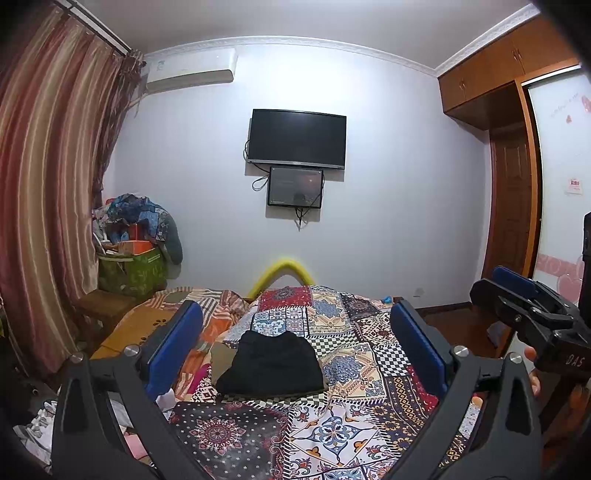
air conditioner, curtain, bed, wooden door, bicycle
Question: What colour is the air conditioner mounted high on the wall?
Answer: White

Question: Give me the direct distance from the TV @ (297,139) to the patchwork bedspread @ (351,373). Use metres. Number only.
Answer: 1.52

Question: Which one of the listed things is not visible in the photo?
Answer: Bicycle

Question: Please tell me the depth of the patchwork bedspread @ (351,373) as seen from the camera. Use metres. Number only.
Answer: 0.51

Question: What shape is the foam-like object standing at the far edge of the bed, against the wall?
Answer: It is a curved arch, like an upside-down U.

